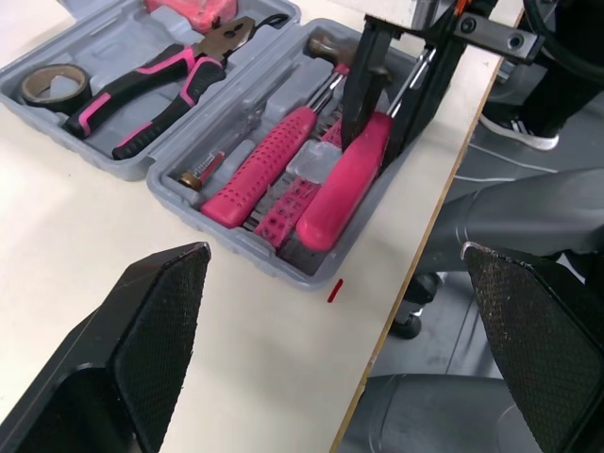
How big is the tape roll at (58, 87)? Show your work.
Real size ~ 4.5 cm
Edge pixels: (23, 78), (90, 95)
Size in pixels = sqrt((90 - 23)**2 + (95 - 78)**2) = 69 px
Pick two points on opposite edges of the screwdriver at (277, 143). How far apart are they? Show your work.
Real size ~ 2.1 cm
Edge pixels: (268, 135), (292, 157)
Size in pixels = sqrt((292 - 268)**2 + (157 - 135)**2) = 33 px
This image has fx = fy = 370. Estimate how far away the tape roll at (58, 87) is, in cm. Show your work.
Distance = focal length * real size / size in pixels = 370 * 4.5 / 69 = 24.1 cm
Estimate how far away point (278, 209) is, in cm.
21.6
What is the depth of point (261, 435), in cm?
17.7
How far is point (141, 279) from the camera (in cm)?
7.1
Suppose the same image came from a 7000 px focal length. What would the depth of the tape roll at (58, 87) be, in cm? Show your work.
Distance = focal length * real size / size in pixels = 7000 * 4.5 / 69 = 456.5 cm
